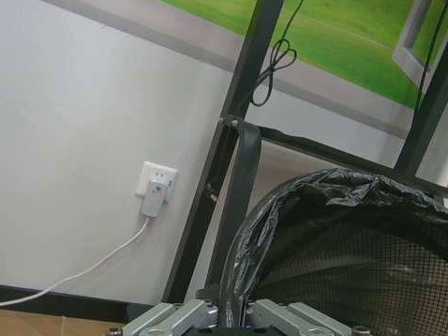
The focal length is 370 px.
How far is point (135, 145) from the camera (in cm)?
85.3
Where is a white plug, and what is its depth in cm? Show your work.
Location: (157, 187)
Edges: (149, 215), (159, 177)
Span in pixels = √((159 - 149)² + (215 - 177)²) = 39 px
Actual span ≈ 9.3 cm
Distance = focal length · actual span / span in pixels = 370 · 9.3 / 39 = 88.2 cm
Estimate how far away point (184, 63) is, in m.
0.829
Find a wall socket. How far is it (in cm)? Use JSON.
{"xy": [151, 170], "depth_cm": 87.6}
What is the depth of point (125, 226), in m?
0.905
